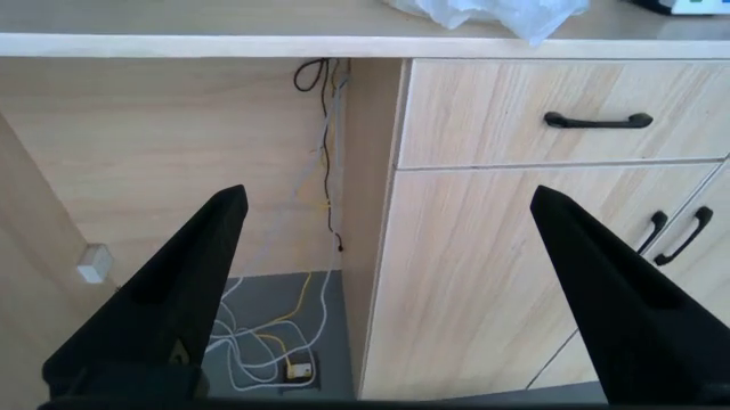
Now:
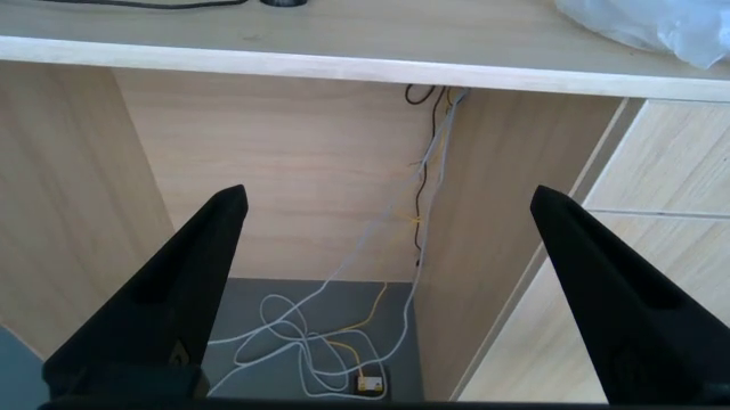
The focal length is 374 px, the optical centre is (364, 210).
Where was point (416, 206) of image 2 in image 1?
[326, 193]
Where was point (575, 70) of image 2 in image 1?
[328, 33]
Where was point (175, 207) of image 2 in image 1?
[79, 215]
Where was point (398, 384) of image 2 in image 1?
[326, 368]
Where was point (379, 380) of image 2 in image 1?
[308, 367]
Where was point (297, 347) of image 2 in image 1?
[226, 344]
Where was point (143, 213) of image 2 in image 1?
[38, 223]
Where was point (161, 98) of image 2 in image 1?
[38, 102]
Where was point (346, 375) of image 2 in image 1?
[274, 365]
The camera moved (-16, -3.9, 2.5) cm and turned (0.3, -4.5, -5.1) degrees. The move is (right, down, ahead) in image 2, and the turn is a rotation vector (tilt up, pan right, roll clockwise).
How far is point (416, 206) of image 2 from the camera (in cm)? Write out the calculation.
Same point in image 1: (326, 193)
Lens distortion: small
With the camera's turn undone = (326, 193) rotated by (-0.3, 4.5, 5.1) degrees = (357, 193)
Parallax in x = 357 - 416 = -59 px
Pixels from centre = 357 - 364 = -7 px
Depth = (focal length × move right - pixels from centre × move ahead) / parallax = (374 × (-16) - (-7) × 2.5) / (-59) = (-5984 - (-17.5)) / (-59) = -5966.5 / (-59) = 101.1 cm
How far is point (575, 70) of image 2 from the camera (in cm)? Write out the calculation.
Same point in image 1: (328, 33)
Lens distortion: small
With the camera's turn undone = (328, 33) rotated by (-0.3, 4.5, 5.1) degrees = (373, 35)
Parallax in x = 373 - 575 = -202 px
Pixels from centre = 373 - 364 = 9 px
Depth = (focal length × move right - pixels from centre × move ahead) / parallax = (374 × (-16) - 9 × 2.5) / (-202) = (-5984 - 22.5) / (-202) = -6006.5 / (-202) = 29.7 cm
